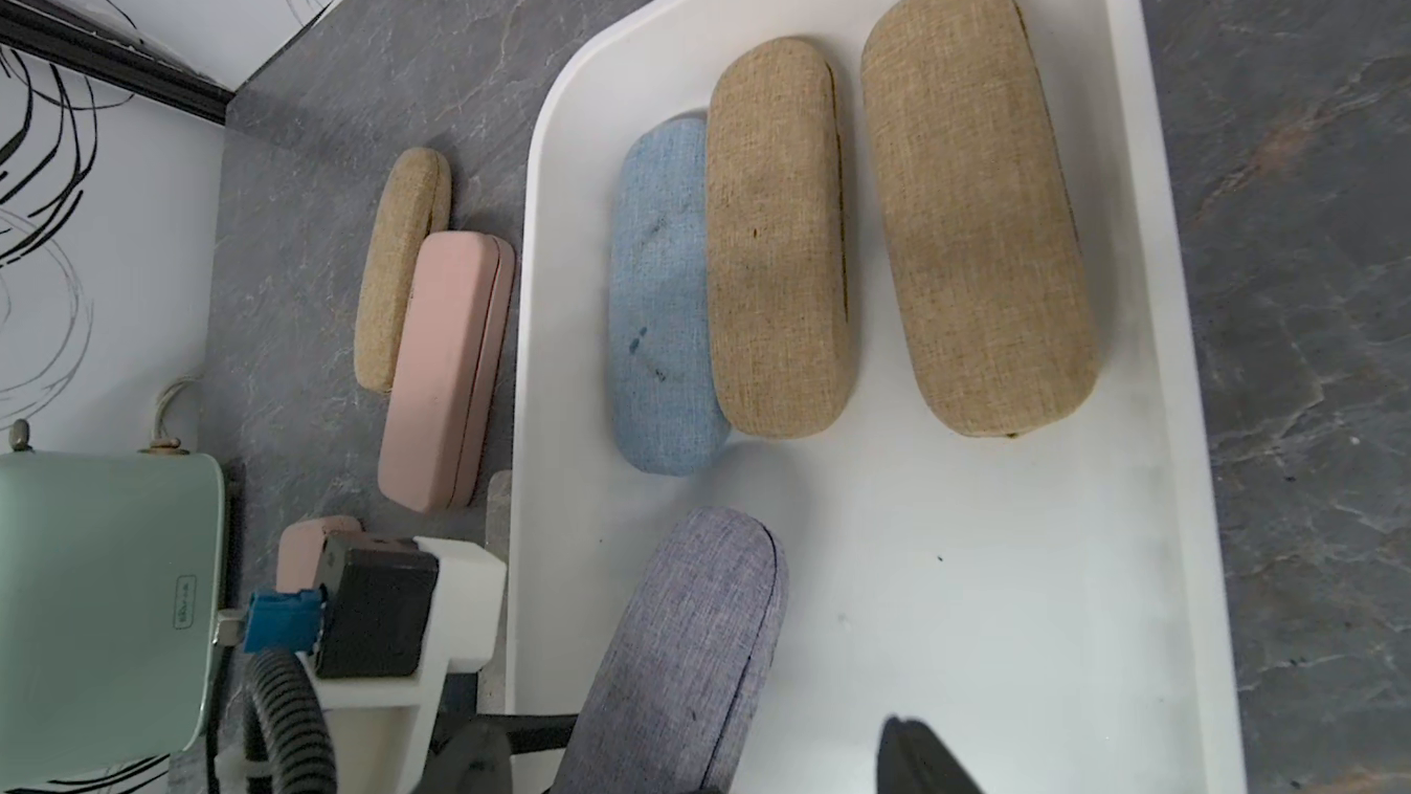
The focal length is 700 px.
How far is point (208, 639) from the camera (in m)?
0.581
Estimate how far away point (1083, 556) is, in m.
0.237
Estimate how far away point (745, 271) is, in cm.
28.9
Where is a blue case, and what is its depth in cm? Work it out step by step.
Location: (673, 426)
Opposite edges: (646, 133), (674, 475)
Size in the image = √((674 − 646)² + (475 − 133)²) = 343 px
Physical size ≈ 15.4 cm
Distance from the camera = focal length × physical size / size in the image = 700 × 15.4 / 343 = 31.4 cm
